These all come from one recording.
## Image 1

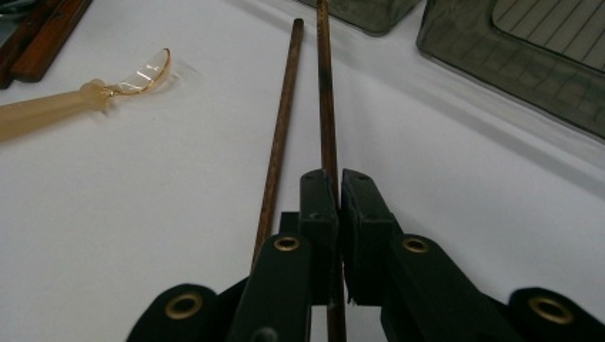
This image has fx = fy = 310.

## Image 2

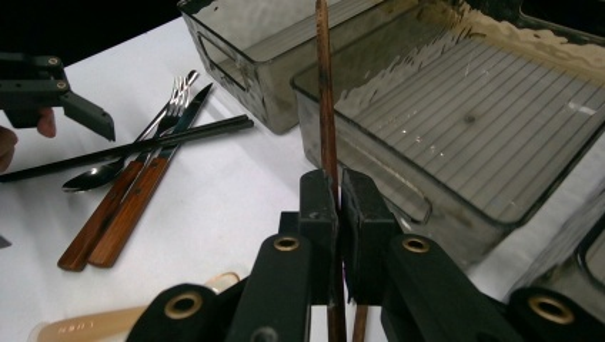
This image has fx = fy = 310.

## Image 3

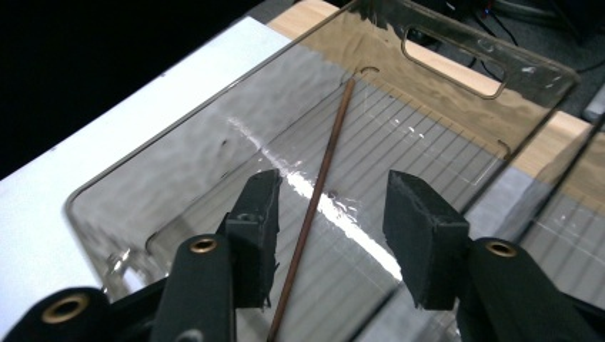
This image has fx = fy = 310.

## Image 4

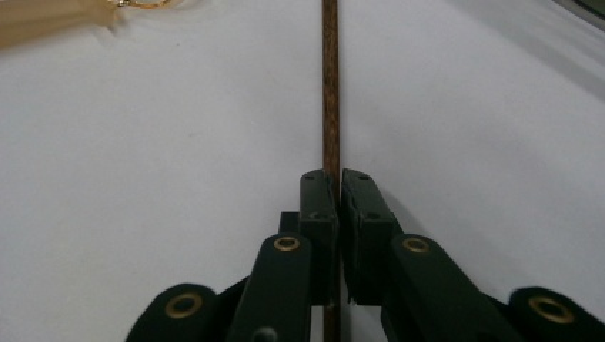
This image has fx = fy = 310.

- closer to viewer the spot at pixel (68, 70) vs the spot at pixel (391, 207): The spot at pixel (391, 207).
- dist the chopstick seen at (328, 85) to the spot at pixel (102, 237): 10.5 cm.
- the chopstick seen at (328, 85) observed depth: 12.9 cm.
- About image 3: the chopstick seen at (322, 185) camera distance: 23.8 cm.
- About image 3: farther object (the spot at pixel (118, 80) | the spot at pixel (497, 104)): The spot at pixel (118, 80).
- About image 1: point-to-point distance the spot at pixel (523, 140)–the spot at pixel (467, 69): 5.0 cm.
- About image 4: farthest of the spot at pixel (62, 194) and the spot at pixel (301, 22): The spot at pixel (301, 22).
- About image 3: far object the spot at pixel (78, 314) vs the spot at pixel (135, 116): The spot at pixel (135, 116).
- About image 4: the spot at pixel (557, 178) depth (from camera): 11.1 cm.
